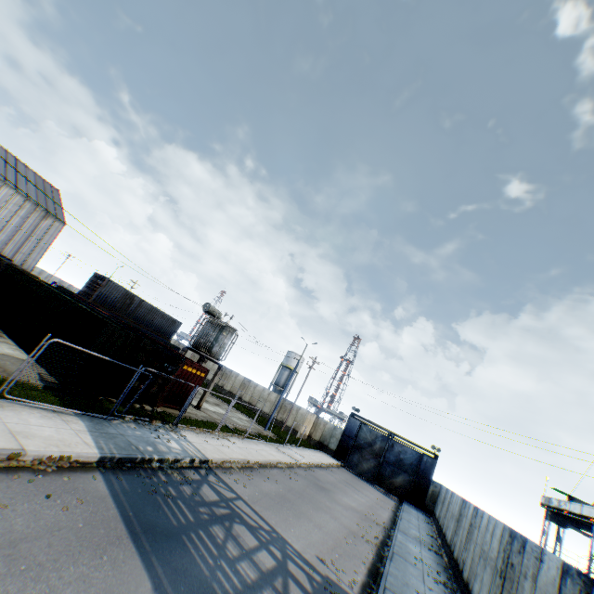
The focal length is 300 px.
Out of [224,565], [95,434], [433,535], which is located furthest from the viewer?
[433,535]

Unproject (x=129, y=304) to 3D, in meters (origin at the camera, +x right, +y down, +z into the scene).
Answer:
(-19.21, 0.90, 34.06)

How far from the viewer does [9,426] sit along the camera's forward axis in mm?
7430

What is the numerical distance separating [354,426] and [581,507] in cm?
2163

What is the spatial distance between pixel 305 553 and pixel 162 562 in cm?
542

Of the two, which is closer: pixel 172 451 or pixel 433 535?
pixel 172 451

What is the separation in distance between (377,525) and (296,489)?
19.0 ft

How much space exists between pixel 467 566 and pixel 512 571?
6175 mm

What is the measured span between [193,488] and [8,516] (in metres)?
5.53

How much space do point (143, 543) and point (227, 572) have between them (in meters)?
2.02

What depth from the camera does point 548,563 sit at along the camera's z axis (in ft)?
21.9

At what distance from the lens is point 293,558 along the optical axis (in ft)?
28.9

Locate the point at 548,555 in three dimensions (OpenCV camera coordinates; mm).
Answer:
(5757, 5905, 6785)

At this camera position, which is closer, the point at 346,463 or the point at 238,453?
the point at 238,453

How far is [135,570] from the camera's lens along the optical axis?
545cm

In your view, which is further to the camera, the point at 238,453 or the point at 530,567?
the point at 238,453

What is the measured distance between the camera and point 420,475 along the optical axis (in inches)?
1350

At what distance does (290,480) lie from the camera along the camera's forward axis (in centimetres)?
1728

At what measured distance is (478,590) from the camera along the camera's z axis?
1057 centimetres

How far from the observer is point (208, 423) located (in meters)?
19.5

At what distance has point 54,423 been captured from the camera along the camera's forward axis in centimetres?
875

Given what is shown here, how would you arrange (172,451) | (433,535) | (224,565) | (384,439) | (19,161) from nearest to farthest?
(224,565), (172,451), (433,535), (384,439), (19,161)

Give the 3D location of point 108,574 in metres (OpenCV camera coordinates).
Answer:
(-3.22, 4.74, 5.06)
